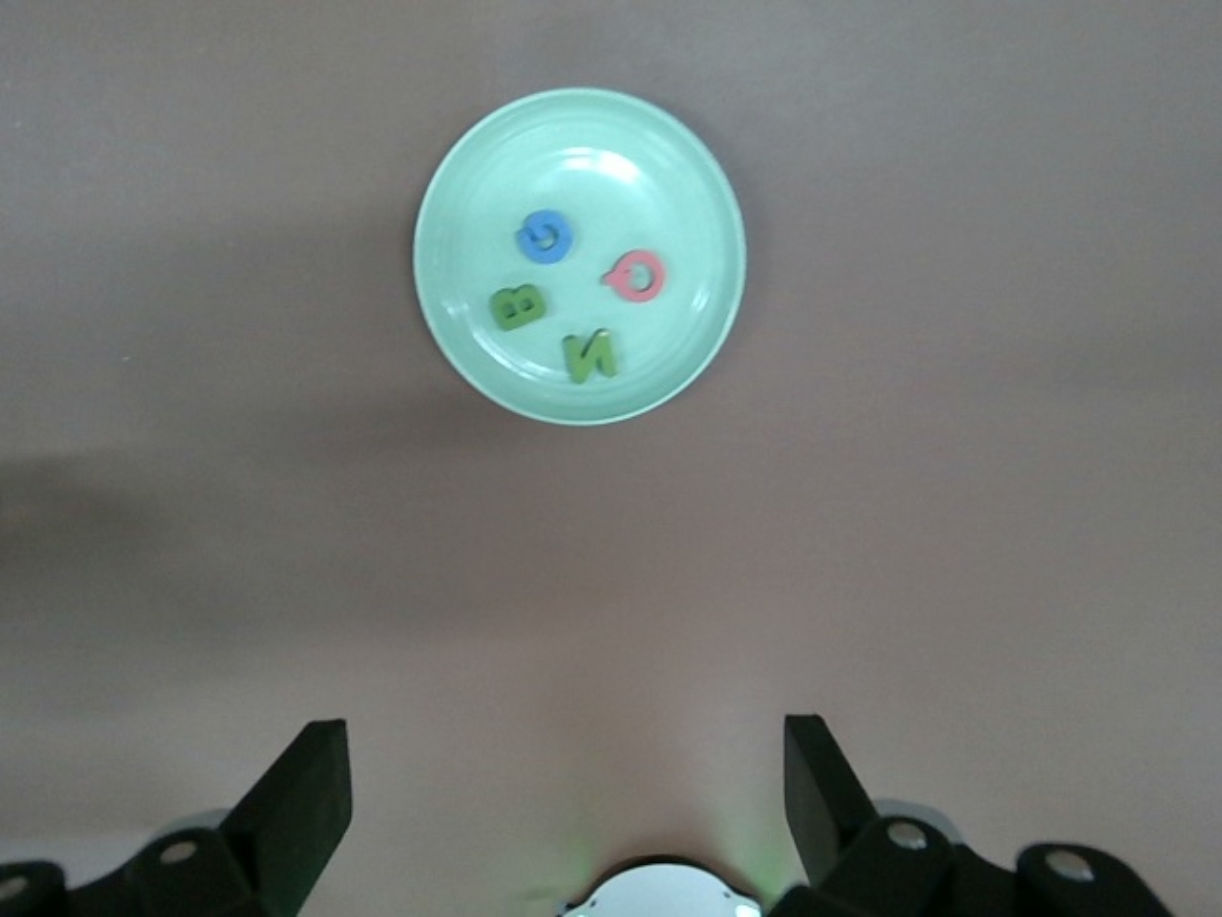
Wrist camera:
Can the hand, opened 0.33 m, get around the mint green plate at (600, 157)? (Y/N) Y
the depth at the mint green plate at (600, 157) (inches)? The mint green plate at (600, 157) lies at roughly 17.3 in from the camera.
